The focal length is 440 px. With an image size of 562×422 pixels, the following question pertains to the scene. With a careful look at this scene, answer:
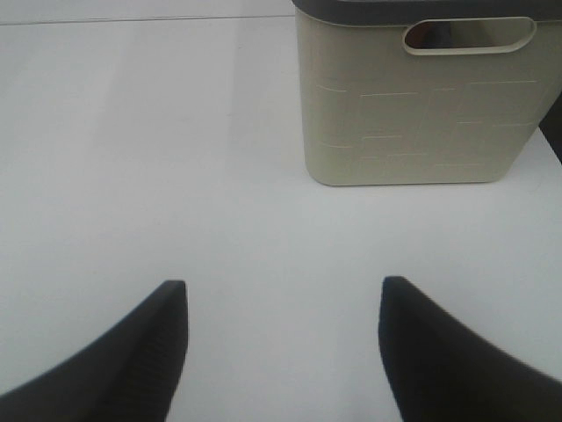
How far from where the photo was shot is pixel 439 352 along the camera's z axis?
84 mm

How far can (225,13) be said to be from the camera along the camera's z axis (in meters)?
0.70

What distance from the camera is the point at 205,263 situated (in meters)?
0.41

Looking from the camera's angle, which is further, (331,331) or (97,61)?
(97,61)

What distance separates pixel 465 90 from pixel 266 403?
28.5 centimetres

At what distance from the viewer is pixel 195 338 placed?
361 mm

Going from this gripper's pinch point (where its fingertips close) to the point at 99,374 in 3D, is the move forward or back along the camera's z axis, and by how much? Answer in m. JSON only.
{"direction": "back", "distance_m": 0.047}

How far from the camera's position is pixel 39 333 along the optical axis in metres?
0.37

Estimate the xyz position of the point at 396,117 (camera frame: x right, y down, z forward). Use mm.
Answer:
(98, -66, 373)

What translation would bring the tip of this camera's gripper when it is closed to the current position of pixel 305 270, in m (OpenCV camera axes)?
(0.022, 0.036, 0.279)

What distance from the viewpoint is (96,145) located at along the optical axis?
20.19 inches

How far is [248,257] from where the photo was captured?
41.0 centimetres

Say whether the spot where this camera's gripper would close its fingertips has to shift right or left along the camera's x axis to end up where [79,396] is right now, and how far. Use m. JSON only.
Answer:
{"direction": "left", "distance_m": 0.030}

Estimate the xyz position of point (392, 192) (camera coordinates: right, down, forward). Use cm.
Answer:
(11.6, -0.4, 45.7)

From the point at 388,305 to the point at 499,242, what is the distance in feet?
1.15

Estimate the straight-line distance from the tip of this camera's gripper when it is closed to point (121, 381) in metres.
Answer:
0.05

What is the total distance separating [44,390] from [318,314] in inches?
12.54

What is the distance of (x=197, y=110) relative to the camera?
0.55m

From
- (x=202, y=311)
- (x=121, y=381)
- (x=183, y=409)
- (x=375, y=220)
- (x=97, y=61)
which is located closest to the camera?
(x=121, y=381)

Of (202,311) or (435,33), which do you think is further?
(435,33)

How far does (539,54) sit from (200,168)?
0.33 meters

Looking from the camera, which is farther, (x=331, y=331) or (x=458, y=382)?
(x=331, y=331)

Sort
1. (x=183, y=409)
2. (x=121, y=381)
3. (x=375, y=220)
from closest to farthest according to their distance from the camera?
(x=121, y=381)
(x=183, y=409)
(x=375, y=220)

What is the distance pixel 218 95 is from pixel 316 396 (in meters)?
0.39

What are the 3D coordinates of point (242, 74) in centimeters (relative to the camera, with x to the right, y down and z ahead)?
(-5.2, -16.5, 59.9)

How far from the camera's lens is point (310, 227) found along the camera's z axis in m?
0.43

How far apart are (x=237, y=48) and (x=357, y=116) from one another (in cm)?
33.0
